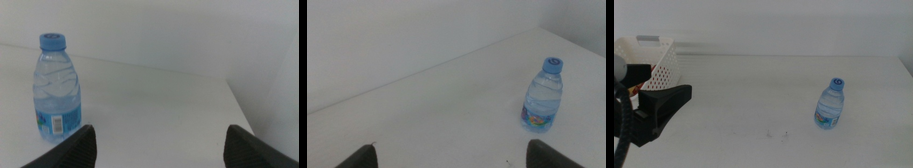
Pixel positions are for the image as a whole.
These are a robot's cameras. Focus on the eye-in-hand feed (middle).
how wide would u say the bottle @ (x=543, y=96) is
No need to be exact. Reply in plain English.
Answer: That'd be about 6 cm.
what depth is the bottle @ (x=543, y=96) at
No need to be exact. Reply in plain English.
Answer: I'd say 44 cm.
